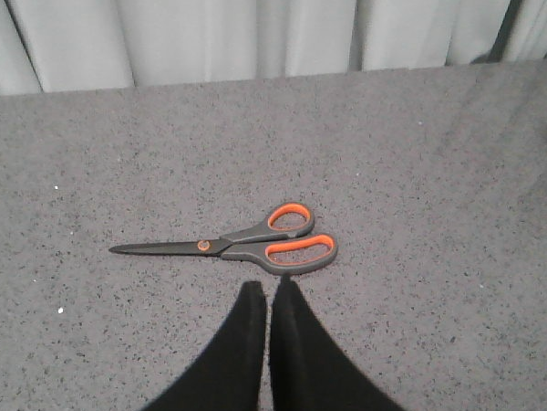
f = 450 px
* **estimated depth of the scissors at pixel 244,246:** 0.41 m
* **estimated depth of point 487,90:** 0.63 m
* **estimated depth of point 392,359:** 0.36 m
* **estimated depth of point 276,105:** 0.57 m
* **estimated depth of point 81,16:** 0.48 m
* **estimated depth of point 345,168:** 0.50 m
